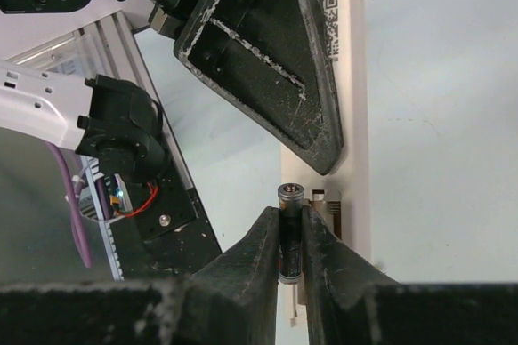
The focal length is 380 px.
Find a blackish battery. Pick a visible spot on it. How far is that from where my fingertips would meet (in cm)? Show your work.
Where the fingertips would meet: pixel (290, 213), depth ≈ 14.9 cm
Blackish battery: pixel (289, 190), depth ≈ 14.4 cm
Forward = object depth − fingertip depth = 14.4 − 14.9 = -0.5 cm
Right of the fingertips ≈ 0.0 cm
Down from the fingertips ≈ -0.9 cm
Total distance = √(forward² + right² + down²) = √((-0.5)² + 0.0² + (-0.9)²) = 1.0 cm
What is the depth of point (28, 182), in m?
0.53
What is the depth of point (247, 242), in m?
0.10
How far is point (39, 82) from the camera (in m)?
0.36
